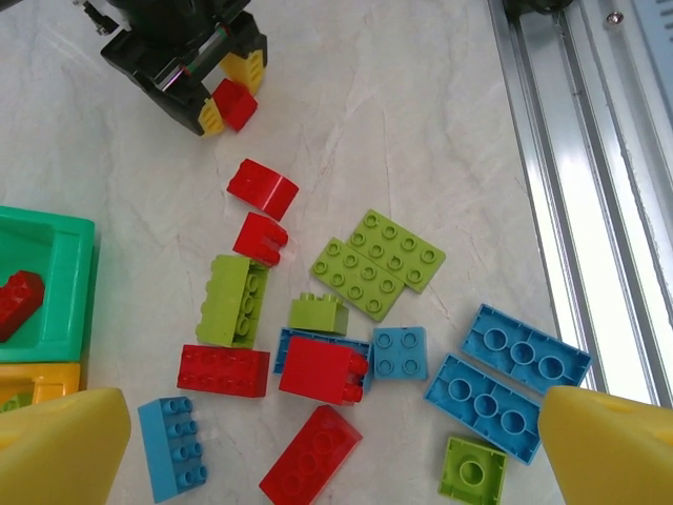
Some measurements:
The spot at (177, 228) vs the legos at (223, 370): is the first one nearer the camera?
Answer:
No.
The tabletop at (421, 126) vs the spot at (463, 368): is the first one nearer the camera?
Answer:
No.
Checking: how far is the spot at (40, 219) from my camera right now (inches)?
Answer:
13.3 in from the camera.
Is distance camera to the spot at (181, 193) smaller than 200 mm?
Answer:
No.
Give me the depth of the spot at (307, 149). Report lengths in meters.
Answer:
About 0.341 m.
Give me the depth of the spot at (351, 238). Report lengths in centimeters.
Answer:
Roughly 29.4 cm from the viewpoint.
